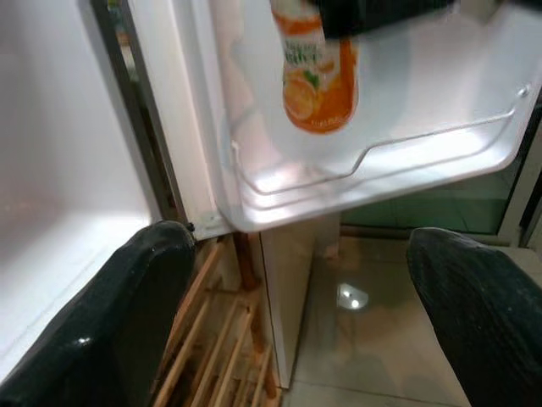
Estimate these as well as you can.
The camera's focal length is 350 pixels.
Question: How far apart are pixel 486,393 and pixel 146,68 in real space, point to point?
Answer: 11.1 inches

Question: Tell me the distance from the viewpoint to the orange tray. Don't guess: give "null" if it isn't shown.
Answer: null

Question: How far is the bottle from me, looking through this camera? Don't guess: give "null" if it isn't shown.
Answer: 9.7 inches

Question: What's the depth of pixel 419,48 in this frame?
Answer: 12.2 inches

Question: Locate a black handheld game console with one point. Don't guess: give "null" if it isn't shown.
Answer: null

